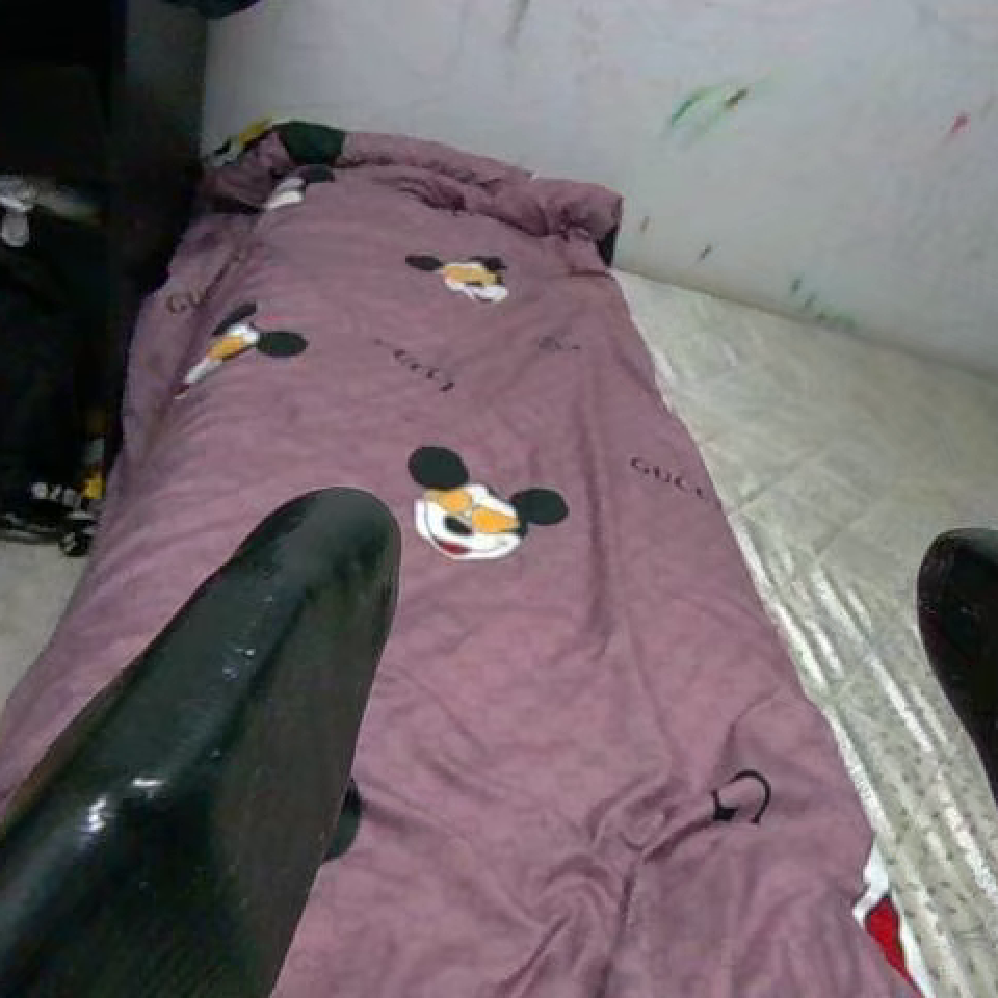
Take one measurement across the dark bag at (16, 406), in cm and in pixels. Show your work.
True size ≈ 33.6 cm
Edges: (16, 248), (16, 535)
Apparent size = 535 - 248 = 287 px
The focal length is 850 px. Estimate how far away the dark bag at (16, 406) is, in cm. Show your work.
Depth = focal length × true size / apparent size = 850 × 33.6 / 287 = 99.5 cm
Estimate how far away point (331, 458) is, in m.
0.689
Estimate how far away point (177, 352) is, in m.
1.029
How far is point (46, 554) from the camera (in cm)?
103.5
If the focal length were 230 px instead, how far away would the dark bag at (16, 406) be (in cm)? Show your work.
Depth = focal length × true size / apparent size = 230 × 33.6 / 287 = 26.9 cm
